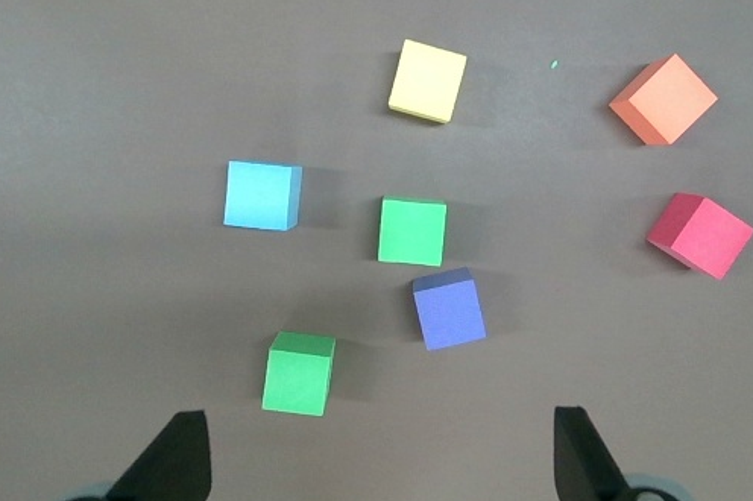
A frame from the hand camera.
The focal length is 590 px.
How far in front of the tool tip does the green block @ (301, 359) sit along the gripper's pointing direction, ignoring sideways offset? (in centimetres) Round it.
39 centimetres
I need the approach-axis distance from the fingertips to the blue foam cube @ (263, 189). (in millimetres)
391 millimetres
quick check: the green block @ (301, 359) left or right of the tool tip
left
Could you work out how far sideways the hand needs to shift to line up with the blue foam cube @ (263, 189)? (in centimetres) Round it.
13 centimetres to the left
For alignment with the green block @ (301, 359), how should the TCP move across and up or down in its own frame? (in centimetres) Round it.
10 centimetres to the left, 13 centimetres down
